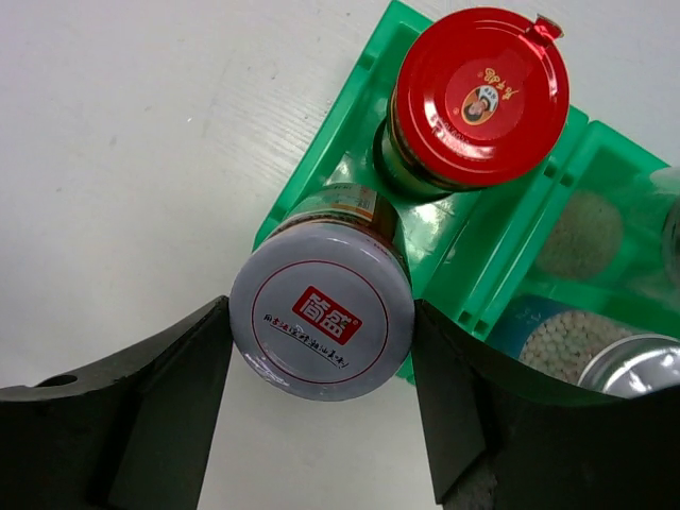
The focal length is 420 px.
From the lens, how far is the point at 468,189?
18.0 centimetres

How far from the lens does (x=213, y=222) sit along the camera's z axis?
0.294 meters

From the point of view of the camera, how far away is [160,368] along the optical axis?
0.286ft

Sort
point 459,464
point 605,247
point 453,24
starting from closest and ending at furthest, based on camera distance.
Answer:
point 459,464 < point 453,24 < point 605,247

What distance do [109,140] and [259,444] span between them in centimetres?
24.2

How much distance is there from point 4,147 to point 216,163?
0.148 meters

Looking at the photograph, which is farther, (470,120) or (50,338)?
(50,338)

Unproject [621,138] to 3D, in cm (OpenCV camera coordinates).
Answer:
(14.8, -6.5, 21.6)

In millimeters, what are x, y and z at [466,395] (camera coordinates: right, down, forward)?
(25, 27, 83)

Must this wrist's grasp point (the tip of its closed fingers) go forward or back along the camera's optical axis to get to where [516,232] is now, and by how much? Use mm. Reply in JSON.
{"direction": "forward", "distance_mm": 73}

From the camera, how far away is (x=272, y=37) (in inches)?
11.24

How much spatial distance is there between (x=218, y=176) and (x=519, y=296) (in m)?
0.217

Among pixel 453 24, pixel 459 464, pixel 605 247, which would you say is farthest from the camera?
pixel 605 247

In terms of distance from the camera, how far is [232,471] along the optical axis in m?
0.306

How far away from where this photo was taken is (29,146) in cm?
28.8

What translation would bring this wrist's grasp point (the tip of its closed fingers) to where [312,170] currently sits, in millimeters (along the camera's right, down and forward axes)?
(-8, -64, 69)

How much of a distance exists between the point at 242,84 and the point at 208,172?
0.215 ft

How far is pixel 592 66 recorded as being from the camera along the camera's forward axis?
29.0cm

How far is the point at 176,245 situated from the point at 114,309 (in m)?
0.065

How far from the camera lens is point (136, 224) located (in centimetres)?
29.3

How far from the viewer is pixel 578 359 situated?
0.177 meters

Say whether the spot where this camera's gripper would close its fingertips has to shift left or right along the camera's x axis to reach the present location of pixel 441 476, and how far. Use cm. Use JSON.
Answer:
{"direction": "right", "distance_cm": 3.2}

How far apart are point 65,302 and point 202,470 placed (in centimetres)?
24.3

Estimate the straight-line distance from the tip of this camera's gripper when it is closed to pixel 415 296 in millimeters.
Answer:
162

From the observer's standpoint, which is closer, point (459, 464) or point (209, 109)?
point (459, 464)

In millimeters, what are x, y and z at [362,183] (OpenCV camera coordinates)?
(16, -54, 291)

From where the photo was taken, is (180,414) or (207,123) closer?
(180,414)
